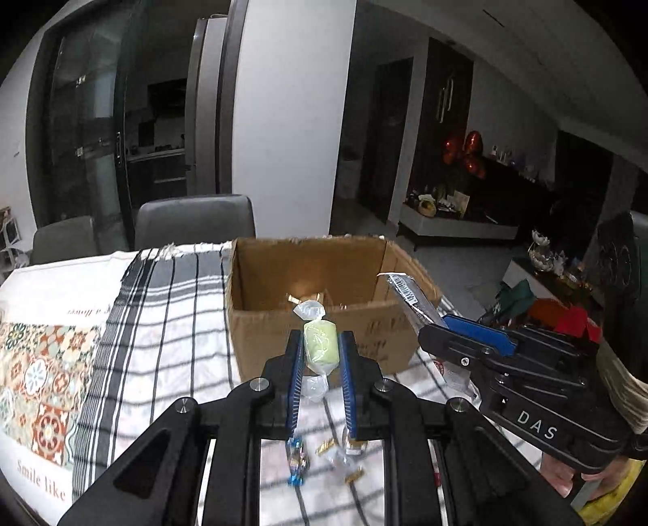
Query: How far off is the open cardboard box seen at <259, 323> from whoever took this picture?
1: 100.5 cm
2: 21.3 cm
3: 9.8 cm
4: 46.2 cm
Result: 2
Query: How far back from the lens is the striped cloth seen at <161, 323>?
1: 79.2 cm
2: 36.5 cm
3: 171.9 cm
Result: 2
Query: How far is the pale green candy seen at <319, 349> from me, looking through this camera?
1: 12.4 cm
2: 7.8 cm
Result: 1
Query: Length of the straight line joining point <484, 309> and the open cardboard box seen at <259, 323>?
1: 353.1 cm
2: 64.0 cm
3: 199.8 cm
4: 113.0 cm
Result: 3
Query: Estimate, in the real 3D scene, the distance from the striped cloth seen at <161, 323> to the pale green candy seen at <319, 349>.
1: 37.0 cm
2: 17.3 cm
Result: 1
